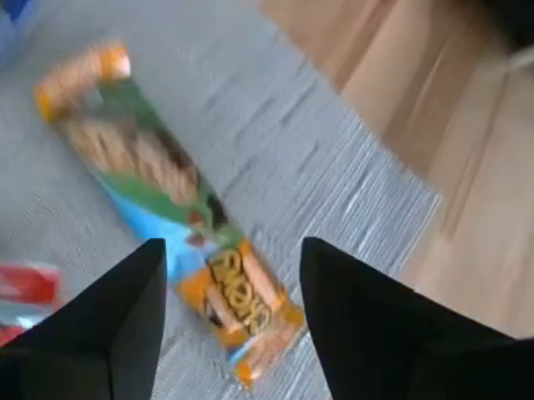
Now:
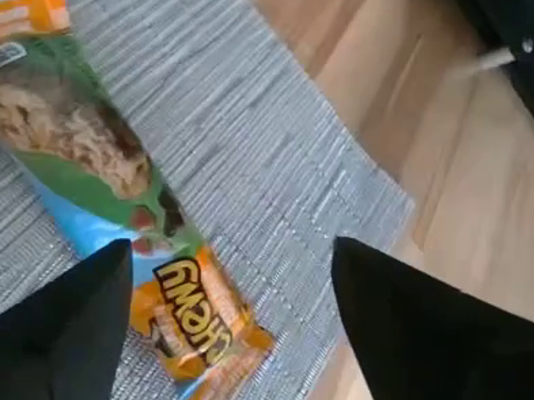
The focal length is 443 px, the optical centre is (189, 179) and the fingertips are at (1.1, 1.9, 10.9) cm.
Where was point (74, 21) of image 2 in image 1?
[134, 65]
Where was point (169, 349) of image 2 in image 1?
[220, 322]
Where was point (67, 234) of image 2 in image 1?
[138, 231]
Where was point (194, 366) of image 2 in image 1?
[241, 335]
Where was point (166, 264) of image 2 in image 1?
[215, 253]
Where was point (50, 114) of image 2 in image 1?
[121, 140]
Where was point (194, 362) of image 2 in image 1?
[241, 332]
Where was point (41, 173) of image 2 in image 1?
[116, 186]
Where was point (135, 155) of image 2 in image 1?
[186, 169]
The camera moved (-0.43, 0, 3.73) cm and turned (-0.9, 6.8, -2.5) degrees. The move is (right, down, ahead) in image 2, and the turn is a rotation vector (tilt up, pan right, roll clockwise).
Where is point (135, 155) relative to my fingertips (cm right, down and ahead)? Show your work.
Match in image 1: (186, 169)
Lens distortion: small
Without the rotation = (186, 169) rotated by (0.9, -6.8, 2.5) degrees = (134, 161)
Shift in y = 161 - 155 = 6 px, too small to triangulate
Estimated depth ≈ 12.1 cm
Right of the camera = (x - centre x) · depth / focal length = (135 - 189) · 12.1 / 443 = -1.5 cm
Down from the camera = (y - centre y) · depth / focal length = (155 - 179) · 12.1 / 443 = -0.7 cm
From the fingertips = (right, down, depth) - fingertips = (-1.5, -0.7, 12.1) - (1.1, 1.9, 10.9) = (-2.6, -2.6, 1.2) cm
If I closed now, would that point be between the fingertips? no
